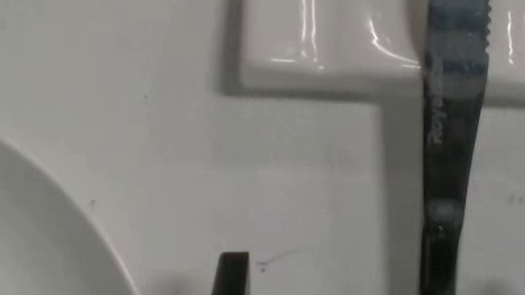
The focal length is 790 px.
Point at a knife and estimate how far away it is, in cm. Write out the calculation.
Location: (454, 120)
Edge pixels: (423, 115), (480, 116)
Size in the image = √((480 - 423)² + (116 - 115)²) = 57 px
True size ≈ 1.5 cm
Distance = focal length × true size / size in the image = 790 × 1.5 / 57 = 20.8 cm
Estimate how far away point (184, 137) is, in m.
0.218
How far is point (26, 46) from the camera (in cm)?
21.6
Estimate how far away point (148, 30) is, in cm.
21.9
